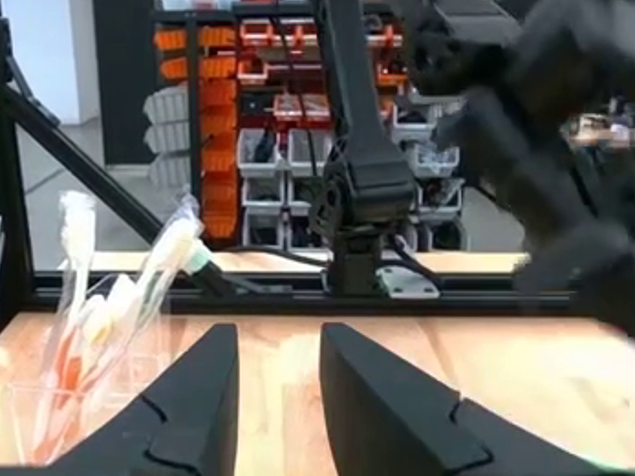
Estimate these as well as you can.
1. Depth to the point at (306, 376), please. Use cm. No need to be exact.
51 cm.
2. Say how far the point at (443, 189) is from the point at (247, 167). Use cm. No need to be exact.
76 cm.
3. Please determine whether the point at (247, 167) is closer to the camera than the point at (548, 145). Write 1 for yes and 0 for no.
0
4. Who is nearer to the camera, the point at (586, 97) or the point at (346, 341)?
The point at (346, 341).
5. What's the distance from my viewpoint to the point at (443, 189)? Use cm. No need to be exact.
238 cm.
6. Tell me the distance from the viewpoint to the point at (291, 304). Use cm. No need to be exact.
62 cm.
